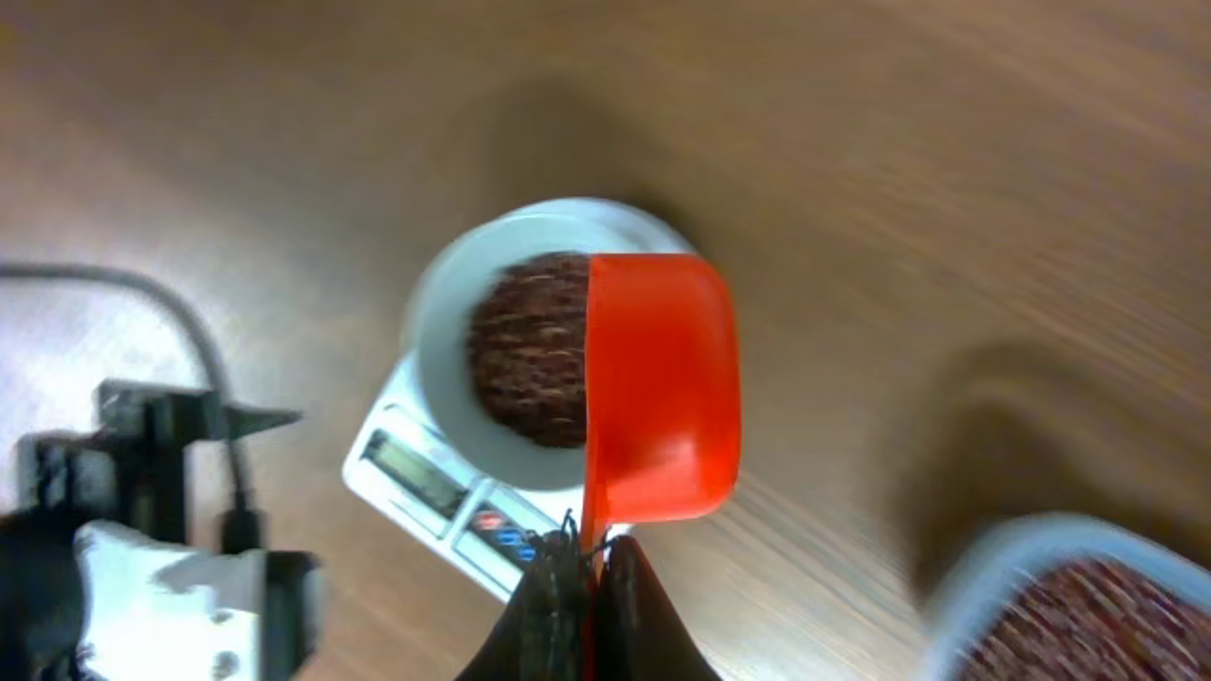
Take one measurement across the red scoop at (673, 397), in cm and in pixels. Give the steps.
True size ≈ 2.5 cm
Edges: (587, 397), (740, 397)
Size in the image = 740 - 587 = 153 px
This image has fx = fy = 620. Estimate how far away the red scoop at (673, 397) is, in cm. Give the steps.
Distance = focal length · true size / size in the image = 620 · 2.5 / 153 = 10.1 cm
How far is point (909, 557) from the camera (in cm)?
32.2
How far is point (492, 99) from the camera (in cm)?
34.6
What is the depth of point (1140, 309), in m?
0.295
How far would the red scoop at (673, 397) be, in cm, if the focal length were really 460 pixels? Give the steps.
Distance = focal length · true size / size in the image = 460 · 2.5 / 153 = 7.5 cm
